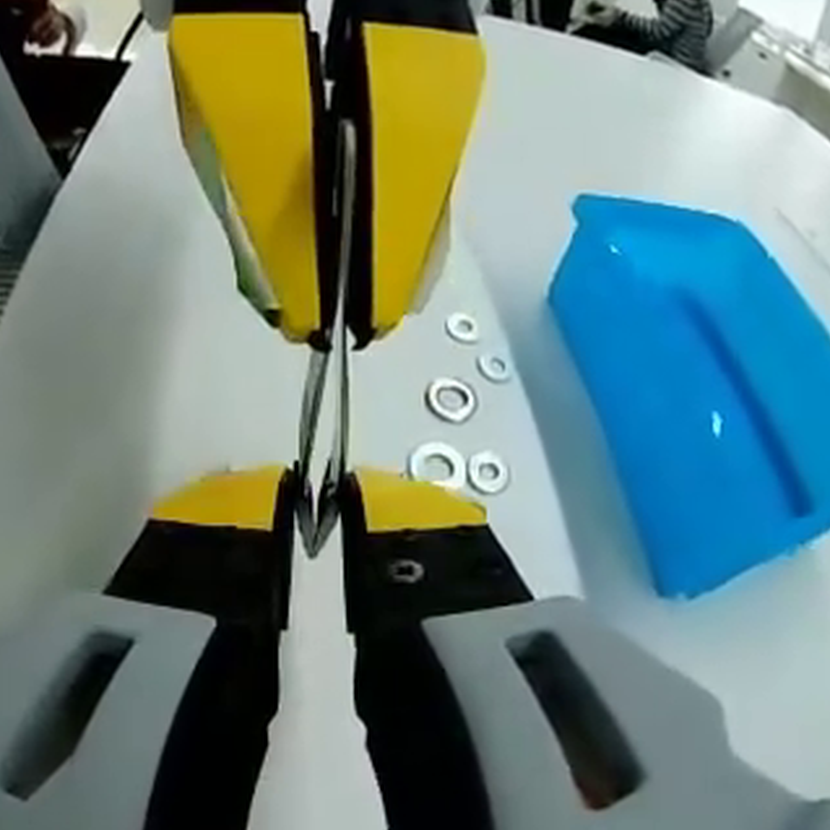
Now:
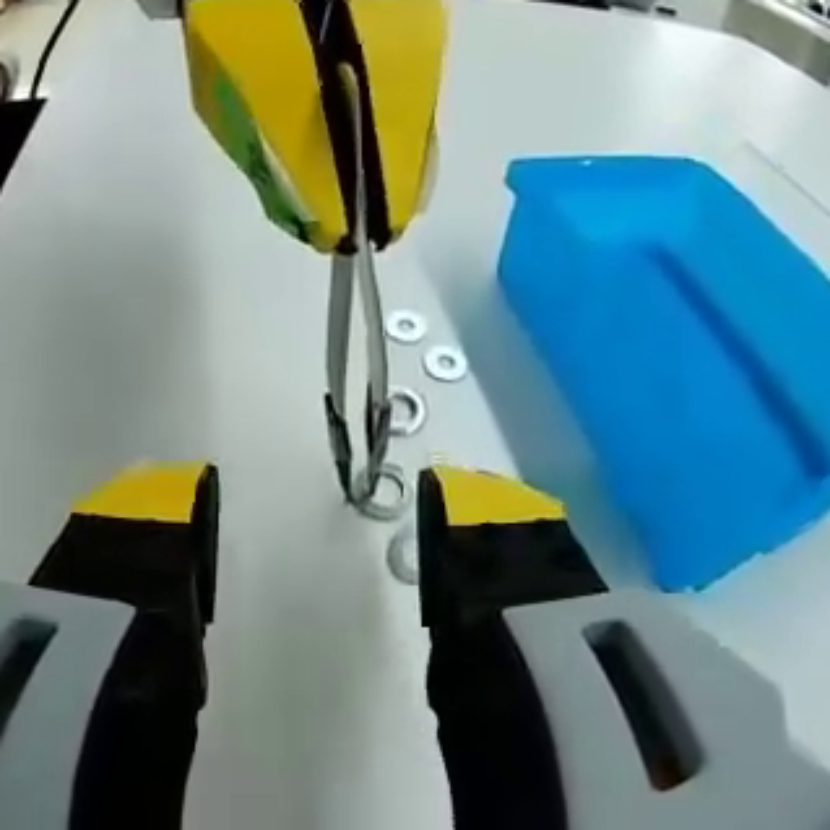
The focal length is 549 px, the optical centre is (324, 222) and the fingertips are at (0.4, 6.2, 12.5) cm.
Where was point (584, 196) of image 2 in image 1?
[634, 237]
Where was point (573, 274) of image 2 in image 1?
[615, 307]
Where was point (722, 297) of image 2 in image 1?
[740, 349]
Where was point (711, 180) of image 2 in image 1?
[747, 241]
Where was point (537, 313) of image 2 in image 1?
[580, 336]
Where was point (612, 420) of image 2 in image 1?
[633, 438]
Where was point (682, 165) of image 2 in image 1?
[724, 223]
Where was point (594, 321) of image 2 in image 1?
[636, 347]
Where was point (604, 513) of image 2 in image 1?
[618, 517]
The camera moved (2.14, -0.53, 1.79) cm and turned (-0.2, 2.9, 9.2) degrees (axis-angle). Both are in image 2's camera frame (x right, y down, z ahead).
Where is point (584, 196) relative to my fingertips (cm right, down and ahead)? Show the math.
In image 1: (634, 237)
Lens distortion: too large to triangulate
Depth by eye ≈ 21.2 cm
Right of the camera ≈ 10.9 cm
Down from the camera ≈ -1.1 cm
Offset = (right, down, depth) − fingertips = (10.9, -1.1, 21.2) − (0.4, 6.2, 12.5) = (10.5, -7.3, 8.7) cm
Would the fingertips close on that exact spot? no
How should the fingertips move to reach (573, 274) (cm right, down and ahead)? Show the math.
In image 1: (615, 307)
Lens distortion: too large to triangulate
Depth by eye ≈ 16.5 cm
Right of the camera ≈ 8.1 cm
Down from the camera ≈ 1.7 cm
Offset = (right, down, depth) − fingertips = (8.1, 1.7, 16.5) − (0.4, 6.2, 12.5) = (7.7, -4.5, 4.0) cm
Would the fingertips close on that exact spot? no
